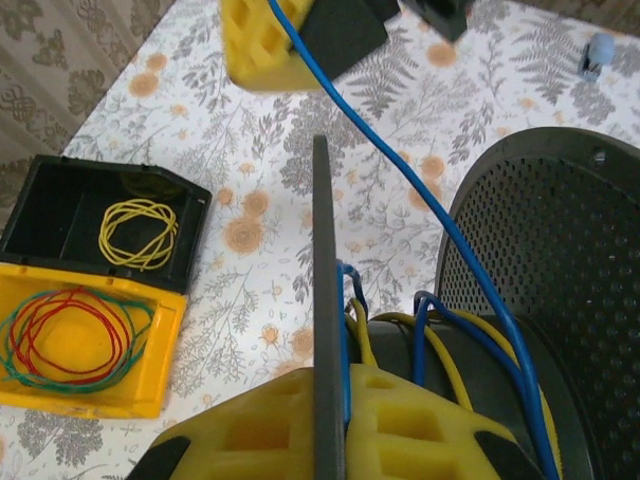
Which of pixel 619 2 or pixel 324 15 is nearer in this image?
pixel 324 15

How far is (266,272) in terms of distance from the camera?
1.535ft

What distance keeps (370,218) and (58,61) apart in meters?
0.408

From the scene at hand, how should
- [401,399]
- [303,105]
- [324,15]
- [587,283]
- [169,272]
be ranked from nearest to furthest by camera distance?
[401,399] < [587,283] < [324,15] < [169,272] < [303,105]

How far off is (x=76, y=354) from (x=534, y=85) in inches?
25.44

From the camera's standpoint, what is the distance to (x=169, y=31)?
59.2 centimetres

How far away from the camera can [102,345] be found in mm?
444

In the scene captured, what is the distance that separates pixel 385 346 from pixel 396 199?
0.388 meters

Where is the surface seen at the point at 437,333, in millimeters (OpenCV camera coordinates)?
(37, 29, 128)

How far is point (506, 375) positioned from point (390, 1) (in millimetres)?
152

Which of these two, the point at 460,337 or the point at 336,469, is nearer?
the point at 336,469

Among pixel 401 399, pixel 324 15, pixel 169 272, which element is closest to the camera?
pixel 401 399

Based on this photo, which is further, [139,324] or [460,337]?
[139,324]

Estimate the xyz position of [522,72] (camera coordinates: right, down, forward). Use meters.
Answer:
(0.273, -0.227, 0.548)

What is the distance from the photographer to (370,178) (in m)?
0.503

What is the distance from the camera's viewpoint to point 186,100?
0.550 m

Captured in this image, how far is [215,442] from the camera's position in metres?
0.065

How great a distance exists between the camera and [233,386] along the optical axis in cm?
42.8

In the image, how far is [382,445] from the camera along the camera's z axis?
0.062 meters

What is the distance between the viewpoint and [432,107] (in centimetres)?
53.4

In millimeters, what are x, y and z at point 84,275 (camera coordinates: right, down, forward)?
(-224, 34, 392)

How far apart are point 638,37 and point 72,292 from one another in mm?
782

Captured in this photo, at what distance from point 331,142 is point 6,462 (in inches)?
19.21
